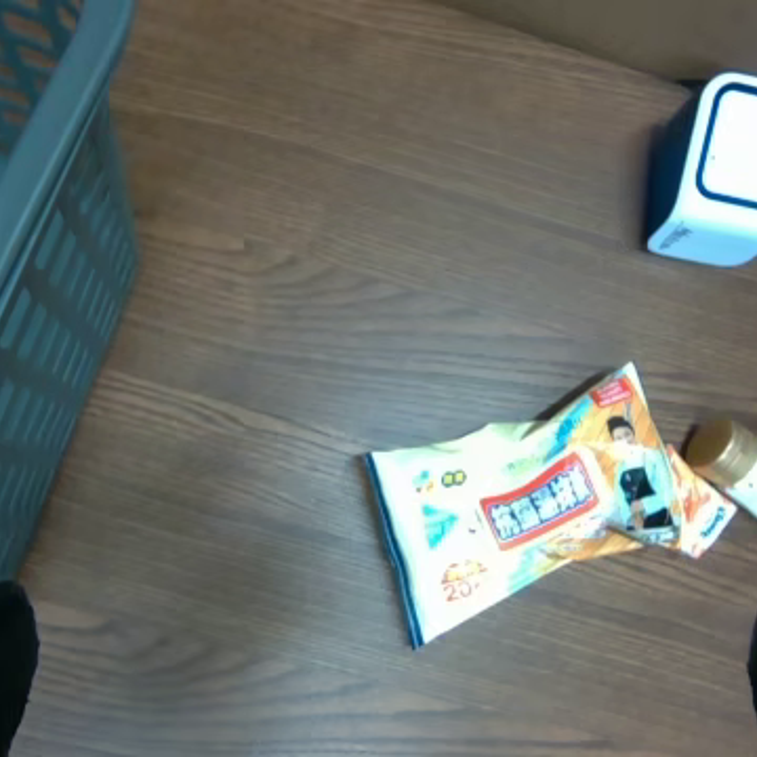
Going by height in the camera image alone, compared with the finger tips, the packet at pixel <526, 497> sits higher.
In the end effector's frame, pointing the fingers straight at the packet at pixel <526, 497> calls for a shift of 100 millimeters to the right and 207 millimeters down.
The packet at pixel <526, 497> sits 392 millimeters from the gripper's fingertips.
